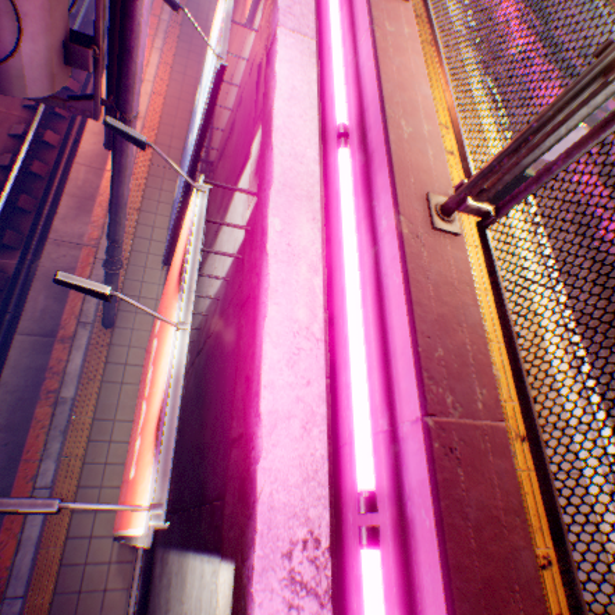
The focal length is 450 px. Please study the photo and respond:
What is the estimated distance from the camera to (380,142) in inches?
112

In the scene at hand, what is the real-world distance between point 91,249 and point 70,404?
3.06 metres

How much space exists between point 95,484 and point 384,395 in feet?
22.6

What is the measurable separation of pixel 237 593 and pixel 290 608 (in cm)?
34

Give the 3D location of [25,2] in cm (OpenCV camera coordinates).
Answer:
(-190, -207, 290)

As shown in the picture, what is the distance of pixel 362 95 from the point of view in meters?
3.24

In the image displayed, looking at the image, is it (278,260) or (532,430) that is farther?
(278,260)

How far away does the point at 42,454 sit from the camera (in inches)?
295

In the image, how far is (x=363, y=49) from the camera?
3.36 m

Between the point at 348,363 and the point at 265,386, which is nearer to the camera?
the point at 265,386

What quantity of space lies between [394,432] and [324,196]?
6.96 ft

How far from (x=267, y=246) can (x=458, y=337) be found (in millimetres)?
1408

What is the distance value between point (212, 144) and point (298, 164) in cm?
814

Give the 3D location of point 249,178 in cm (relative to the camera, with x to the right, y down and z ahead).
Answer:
(-66, -150, 503)

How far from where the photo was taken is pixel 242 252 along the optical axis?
4910mm

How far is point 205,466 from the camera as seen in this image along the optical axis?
15.9 feet

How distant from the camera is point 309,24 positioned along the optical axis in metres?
4.33

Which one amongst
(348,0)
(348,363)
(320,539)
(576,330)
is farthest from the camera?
(576,330)

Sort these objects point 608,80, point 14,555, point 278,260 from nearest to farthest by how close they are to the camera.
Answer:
point 608,80 < point 278,260 < point 14,555

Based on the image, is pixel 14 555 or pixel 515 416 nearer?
pixel 515 416

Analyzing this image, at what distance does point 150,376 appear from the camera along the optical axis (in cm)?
493

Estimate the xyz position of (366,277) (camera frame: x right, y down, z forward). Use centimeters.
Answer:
(37, -20, 275)

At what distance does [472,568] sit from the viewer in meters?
1.85
